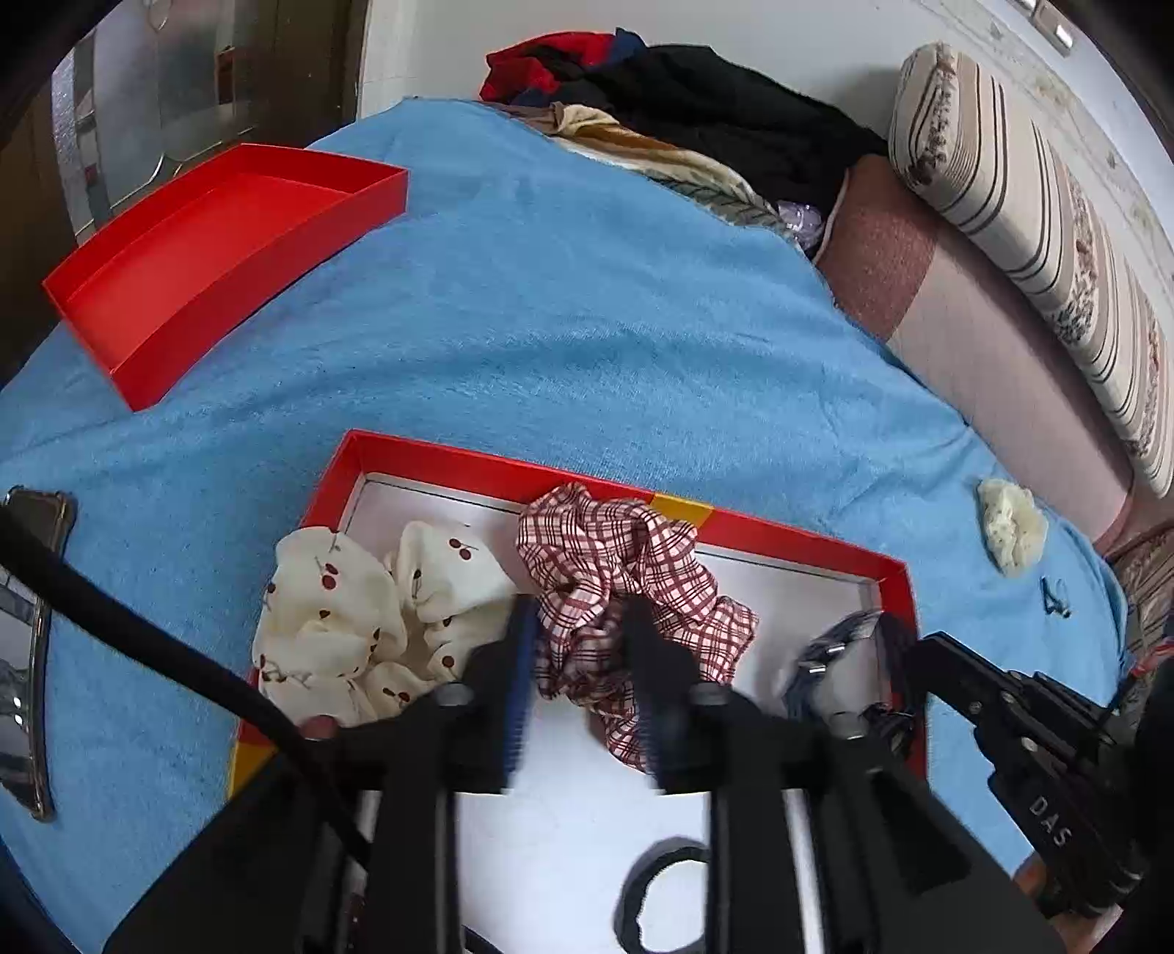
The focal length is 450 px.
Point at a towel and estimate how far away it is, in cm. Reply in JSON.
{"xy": [550, 307], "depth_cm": 23.4}
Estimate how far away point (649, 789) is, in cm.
12.9
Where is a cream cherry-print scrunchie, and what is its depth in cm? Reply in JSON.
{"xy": [352, 608], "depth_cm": 10.0}
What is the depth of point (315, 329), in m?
0.189
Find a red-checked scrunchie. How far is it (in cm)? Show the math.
Position in the image: (630, 566)
Edge pixels: (538, 687), (695, 528)
Size in pixels = √((695 − 538)² + (687 − 528)²) = 223 px
True size ≈ 6.6 cm
Distance = focal length × true size ÷ size in pixels = 450 × 6.6 ÷ 223 = 13.3 cm
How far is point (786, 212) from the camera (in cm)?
39.7
